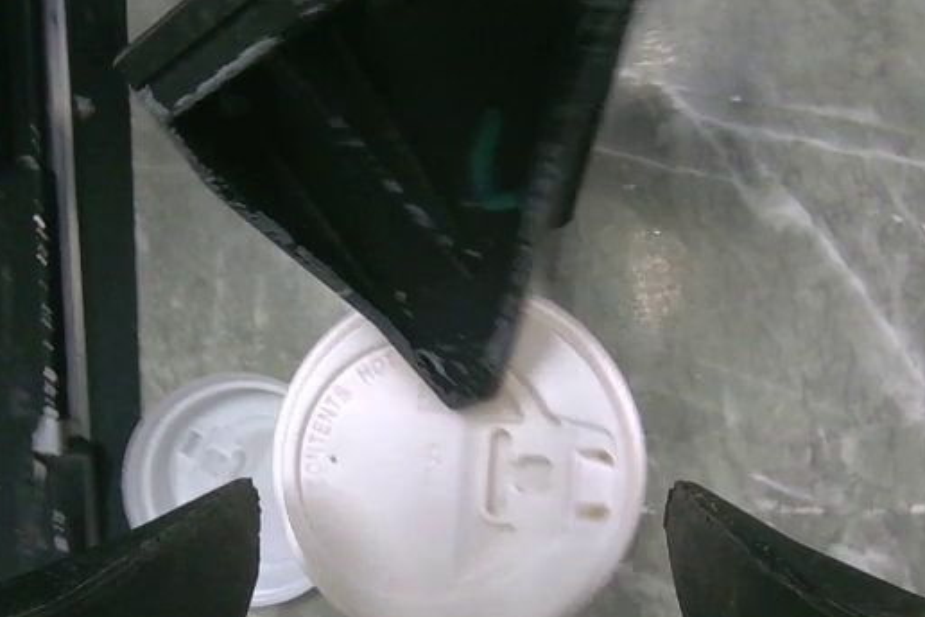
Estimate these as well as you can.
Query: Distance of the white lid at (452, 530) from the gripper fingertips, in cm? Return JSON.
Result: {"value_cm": 1.1}
